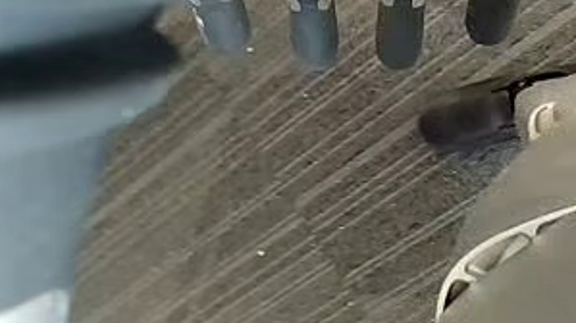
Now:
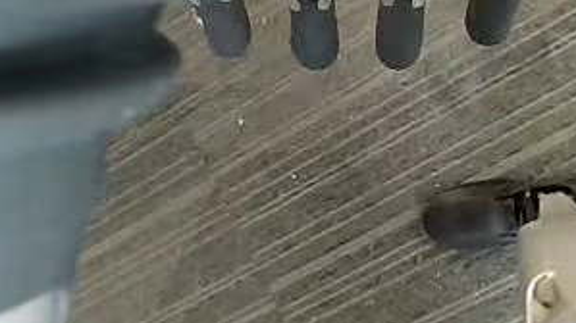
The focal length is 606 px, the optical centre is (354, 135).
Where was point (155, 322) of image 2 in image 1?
[194, 247]
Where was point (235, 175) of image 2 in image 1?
[251, 100]
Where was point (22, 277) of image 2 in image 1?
on the gripper
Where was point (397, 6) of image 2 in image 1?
on the gripper
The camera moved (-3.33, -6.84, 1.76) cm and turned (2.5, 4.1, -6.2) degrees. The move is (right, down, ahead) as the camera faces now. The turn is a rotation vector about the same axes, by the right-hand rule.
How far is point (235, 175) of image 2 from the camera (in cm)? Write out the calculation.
Same point in image 1: (251, 100)
Lens distortion: small
Corrected for the turn = (251, 100) rotated by (-2.5, -4.1, 6.2) degrees = (209, 113)
Parallax in y = 113 - 175 = -62 px
Pixels from centre = 113 - 135 = -22 px
Depth = (focal length * move down - pixels from centre * move ahead) / parallax = (606 * (-6.84) - (-22) * 1.76) / (-62) = (-4145.04 - (-38.72)) / (-62) = -4106.32 / (-62) = 66.2 cm
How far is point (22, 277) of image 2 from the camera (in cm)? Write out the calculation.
Same point in image 1: it moves with the camera, so can't triangulate
Depth ≈ 6.5 cm
